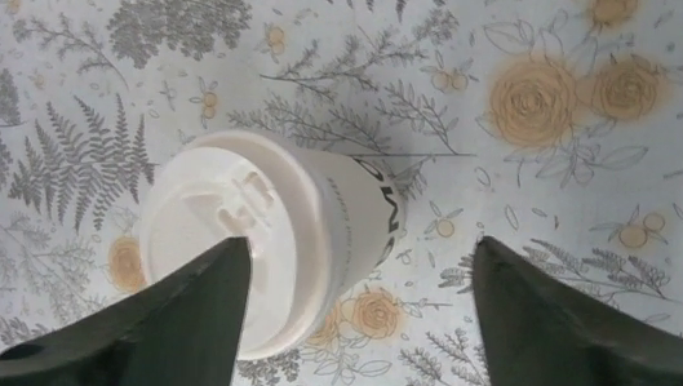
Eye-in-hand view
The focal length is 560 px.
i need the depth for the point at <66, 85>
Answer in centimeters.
Roughly 41.4 cm.

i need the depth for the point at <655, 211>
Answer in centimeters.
Roughly 24.8 cm.

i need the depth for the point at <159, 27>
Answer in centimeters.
Roughly 37.0 cm.

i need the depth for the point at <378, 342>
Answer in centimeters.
Roughly 31.6 cm.

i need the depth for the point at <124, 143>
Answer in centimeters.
Roughly 39.2 cm.

